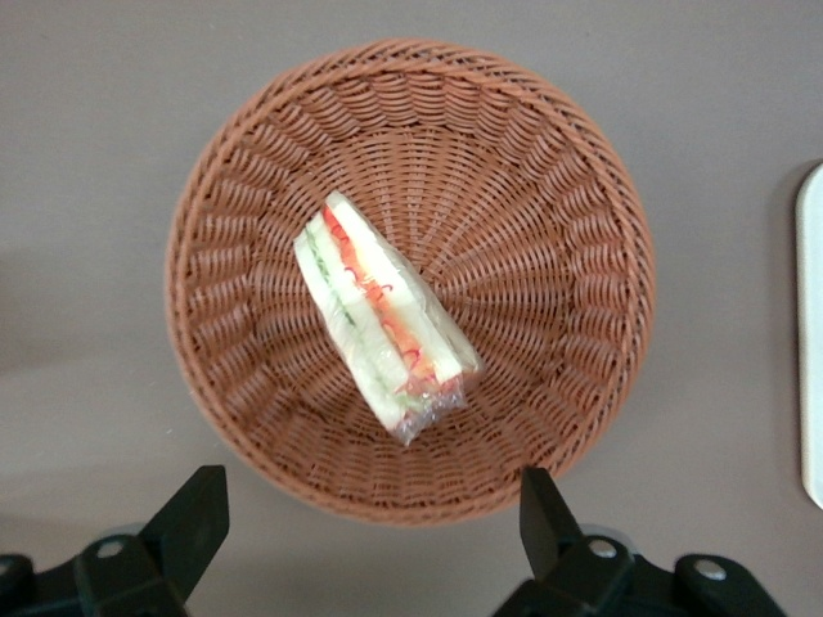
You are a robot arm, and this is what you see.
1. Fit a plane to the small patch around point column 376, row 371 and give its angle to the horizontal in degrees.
31 deg
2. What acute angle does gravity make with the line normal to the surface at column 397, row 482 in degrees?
54 deg
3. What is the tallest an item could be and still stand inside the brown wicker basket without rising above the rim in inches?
2 inches
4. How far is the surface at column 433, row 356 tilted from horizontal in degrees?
21 deg
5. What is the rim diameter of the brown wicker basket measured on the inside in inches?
11 inches
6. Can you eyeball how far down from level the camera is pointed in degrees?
80 deg
